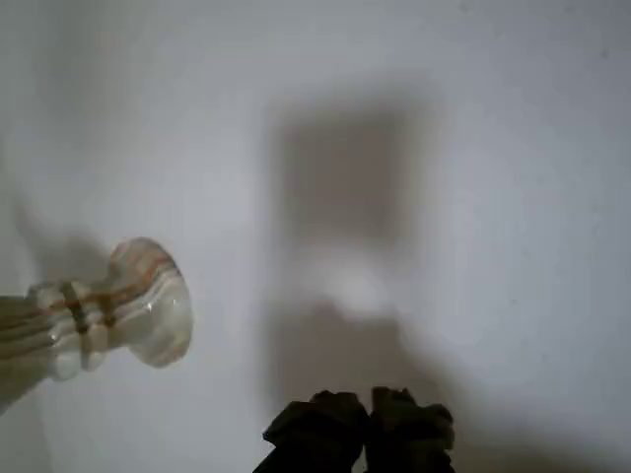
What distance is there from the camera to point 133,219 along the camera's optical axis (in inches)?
8.65

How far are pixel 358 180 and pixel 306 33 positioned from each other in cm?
5.7

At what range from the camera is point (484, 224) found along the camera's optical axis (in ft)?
0.346

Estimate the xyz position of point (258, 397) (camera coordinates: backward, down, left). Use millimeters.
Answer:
(-186, 75, 16)

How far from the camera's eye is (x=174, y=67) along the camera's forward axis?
6.68 inches

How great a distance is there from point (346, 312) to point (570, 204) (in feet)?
0.264

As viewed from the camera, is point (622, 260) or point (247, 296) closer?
point (622, 260)

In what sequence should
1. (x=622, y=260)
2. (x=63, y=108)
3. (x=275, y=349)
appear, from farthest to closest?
(x=63, y=108) → (x=275, y=349) → (x=622, y=260)

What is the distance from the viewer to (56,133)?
0.254 metres

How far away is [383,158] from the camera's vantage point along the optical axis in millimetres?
119

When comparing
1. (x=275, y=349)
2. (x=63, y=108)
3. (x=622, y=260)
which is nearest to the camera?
(x=622, y=260)

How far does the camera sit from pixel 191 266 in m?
0.195

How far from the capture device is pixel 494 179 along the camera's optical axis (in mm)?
102

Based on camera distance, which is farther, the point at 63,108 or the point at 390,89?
the point at 63,108

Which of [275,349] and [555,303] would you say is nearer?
[555,303]

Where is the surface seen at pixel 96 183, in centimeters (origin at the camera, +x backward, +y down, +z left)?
(-23.8, -5.2, 13.3)

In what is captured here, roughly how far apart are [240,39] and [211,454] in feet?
0.775

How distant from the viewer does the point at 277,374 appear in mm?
174

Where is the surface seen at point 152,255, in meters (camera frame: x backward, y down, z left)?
(-0.209, -0.002, 0.083)

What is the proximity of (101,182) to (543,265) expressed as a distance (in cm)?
24.8

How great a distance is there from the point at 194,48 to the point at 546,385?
191 millimetres

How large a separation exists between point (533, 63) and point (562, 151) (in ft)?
0.081

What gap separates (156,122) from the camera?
187 millimetres
